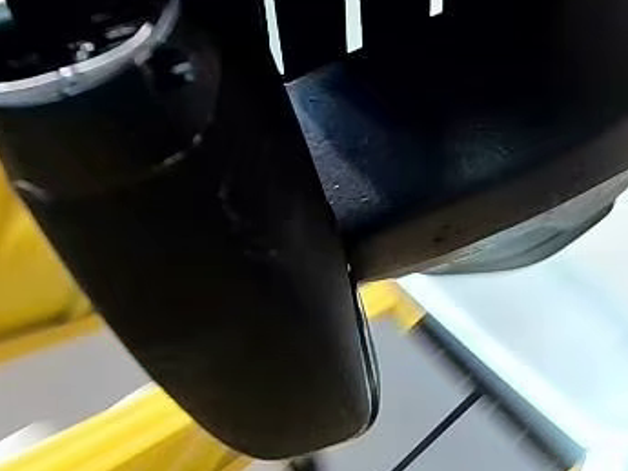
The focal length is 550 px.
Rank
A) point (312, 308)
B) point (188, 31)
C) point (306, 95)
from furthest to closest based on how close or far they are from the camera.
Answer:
point (306, 95)
point (312, 308)
point (188, 31)

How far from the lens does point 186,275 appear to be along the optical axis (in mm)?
66

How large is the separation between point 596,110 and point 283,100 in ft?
0.179

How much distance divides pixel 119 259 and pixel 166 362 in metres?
0.018

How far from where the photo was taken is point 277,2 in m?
0.103

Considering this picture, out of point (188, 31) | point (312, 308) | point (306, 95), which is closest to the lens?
point (188, 31)

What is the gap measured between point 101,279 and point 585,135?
2.89 inches

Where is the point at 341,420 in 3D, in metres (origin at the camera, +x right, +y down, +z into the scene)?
(0.004, 0.028, 0.088)

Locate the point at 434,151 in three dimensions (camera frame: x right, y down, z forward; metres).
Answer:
(0.019, -0.013, 0.084)

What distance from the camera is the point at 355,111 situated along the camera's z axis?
0.095 meters

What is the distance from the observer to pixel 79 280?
68 mm

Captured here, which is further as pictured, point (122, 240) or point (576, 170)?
point (576, 170)

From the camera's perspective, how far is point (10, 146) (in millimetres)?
55

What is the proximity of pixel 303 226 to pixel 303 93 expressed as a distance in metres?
0.044

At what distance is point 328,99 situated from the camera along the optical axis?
9.9cm

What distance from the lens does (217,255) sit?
0.210ft

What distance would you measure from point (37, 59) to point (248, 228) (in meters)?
0.028

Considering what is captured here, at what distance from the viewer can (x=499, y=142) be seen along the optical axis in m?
0.083

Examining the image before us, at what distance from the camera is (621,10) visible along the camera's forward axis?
0.302ft

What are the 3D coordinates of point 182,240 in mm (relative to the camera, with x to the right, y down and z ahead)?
(-15, 0, 62)

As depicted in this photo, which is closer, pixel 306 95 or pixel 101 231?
pixel 101 231

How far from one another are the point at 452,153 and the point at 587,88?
28 millimetres
